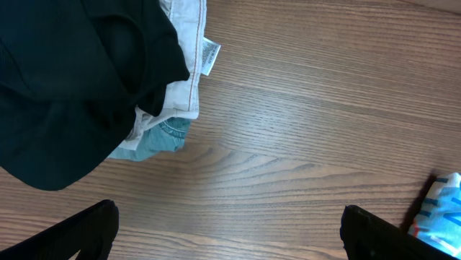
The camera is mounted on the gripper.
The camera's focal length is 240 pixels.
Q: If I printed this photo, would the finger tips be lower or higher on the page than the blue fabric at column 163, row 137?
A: lower
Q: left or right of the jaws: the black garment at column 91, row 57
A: left
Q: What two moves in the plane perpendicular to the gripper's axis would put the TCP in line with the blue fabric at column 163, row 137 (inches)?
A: 2.9 to the left, 1.9 down
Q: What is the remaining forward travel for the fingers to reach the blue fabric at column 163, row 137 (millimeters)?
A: 159
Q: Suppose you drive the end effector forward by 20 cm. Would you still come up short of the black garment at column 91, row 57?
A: no
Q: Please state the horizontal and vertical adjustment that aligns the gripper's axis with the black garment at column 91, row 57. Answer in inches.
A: 3.8 to the left, 1.8 up
